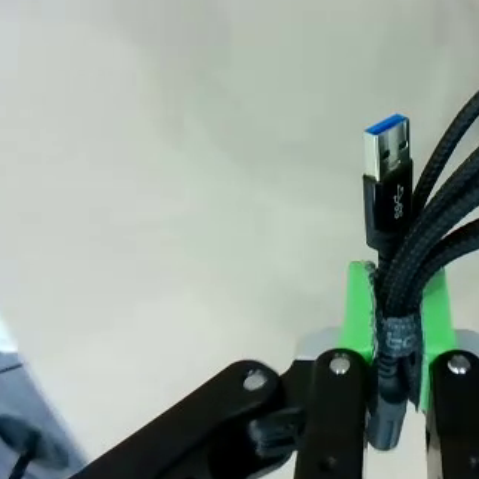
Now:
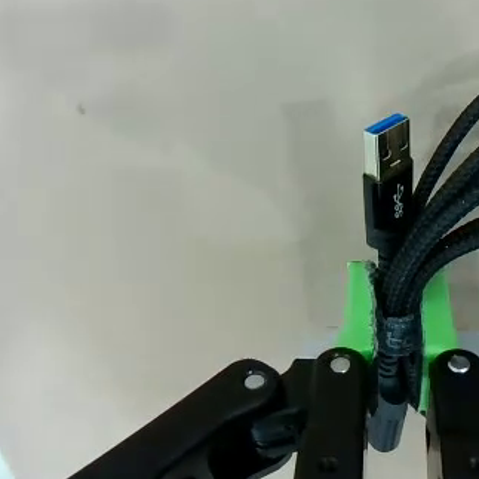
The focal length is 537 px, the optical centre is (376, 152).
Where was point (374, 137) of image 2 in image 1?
moved
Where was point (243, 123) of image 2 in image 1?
out of view
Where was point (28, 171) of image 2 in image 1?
out of view
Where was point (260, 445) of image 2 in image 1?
on the gripper
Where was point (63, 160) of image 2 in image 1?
out of view
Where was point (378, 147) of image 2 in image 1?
moved
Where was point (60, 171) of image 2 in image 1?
out of view
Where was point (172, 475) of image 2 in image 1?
on the gripper
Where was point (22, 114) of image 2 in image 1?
out of view
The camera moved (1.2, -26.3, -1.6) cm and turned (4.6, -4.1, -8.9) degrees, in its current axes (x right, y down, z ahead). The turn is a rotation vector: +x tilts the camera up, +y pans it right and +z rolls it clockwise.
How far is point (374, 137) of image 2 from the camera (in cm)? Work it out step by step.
Same point in image 1: it moved, so can't triangulate
Estimated depth ~ 11.2 cm
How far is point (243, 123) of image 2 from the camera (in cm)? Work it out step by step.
Same point in image 1: out of view, so can't triangulate
Estimated depth ~ 15.9 cm
